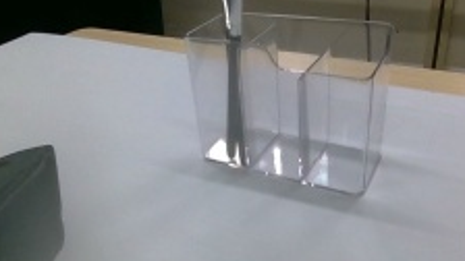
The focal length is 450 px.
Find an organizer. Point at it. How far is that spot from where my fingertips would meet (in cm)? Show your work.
Where the fingertips would meet: at (265, 168), depth ≈ 11.2 cm
Organizer: at (314, 59), depth ≈ 31.6 cm
Ahead = object depth - fingertip depth = 31.6 - 11.2 = 20.4 cm
Right of the fingertips ≈ 5.1 cm
Down from the fingertips ≈ -6.2 cm
Straight-line distance = sqrt(ahead^2 + right^2 + down^2) = sqrt(20.4^2 + 5.1^2 + (-6.2)^2) = 21.9 cm
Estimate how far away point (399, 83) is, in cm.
47.6
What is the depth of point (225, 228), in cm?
28.2
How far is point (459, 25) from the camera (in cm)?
136.8
